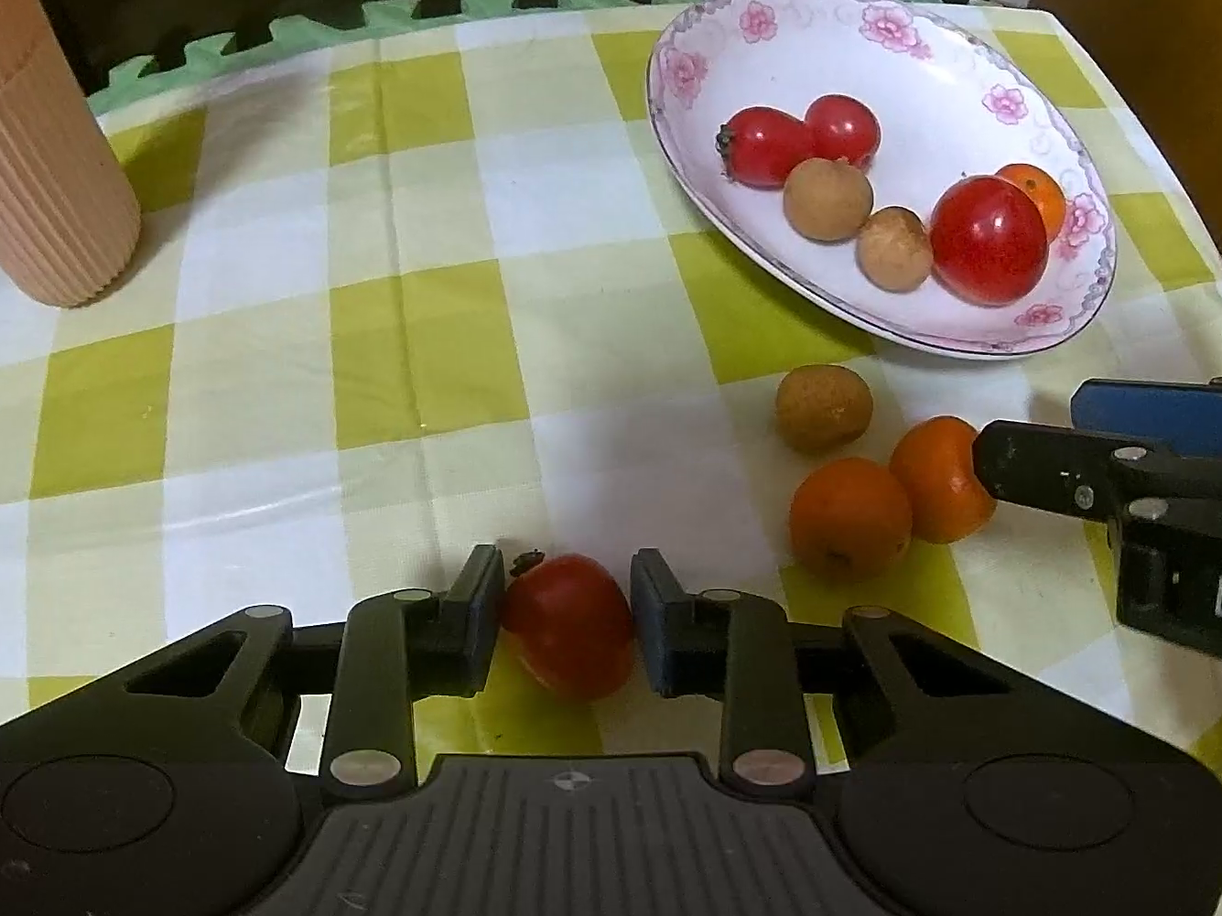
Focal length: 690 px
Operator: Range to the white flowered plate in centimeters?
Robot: About 24.7 cm
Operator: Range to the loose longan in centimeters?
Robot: About 17.7 cm
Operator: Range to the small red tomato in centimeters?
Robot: About 14.2 cm
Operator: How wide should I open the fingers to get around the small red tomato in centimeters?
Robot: About 2.7 cm
